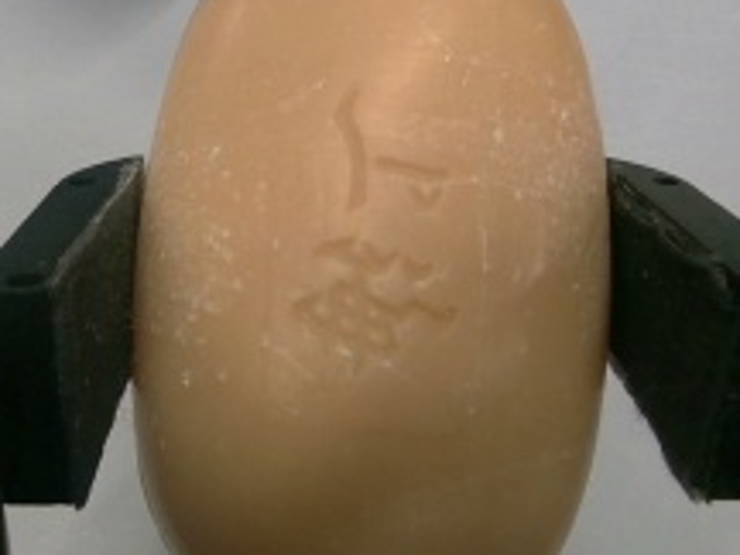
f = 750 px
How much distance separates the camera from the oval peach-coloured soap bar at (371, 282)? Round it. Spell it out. seven centimetres
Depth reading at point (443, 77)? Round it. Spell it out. eight centimetres
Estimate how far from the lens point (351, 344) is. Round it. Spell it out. seven centimetres
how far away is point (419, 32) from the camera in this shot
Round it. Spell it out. eight centimetres
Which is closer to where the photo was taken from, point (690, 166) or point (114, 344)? point (114, 344)
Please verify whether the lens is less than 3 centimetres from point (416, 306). no
